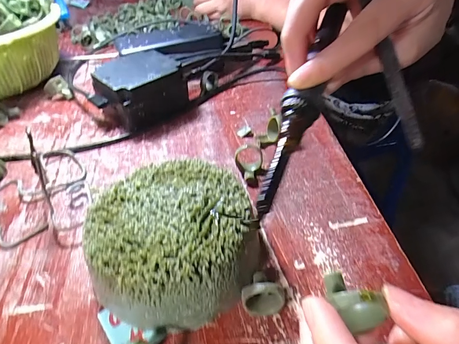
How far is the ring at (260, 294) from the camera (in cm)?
19.0
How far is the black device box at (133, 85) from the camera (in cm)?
35.7
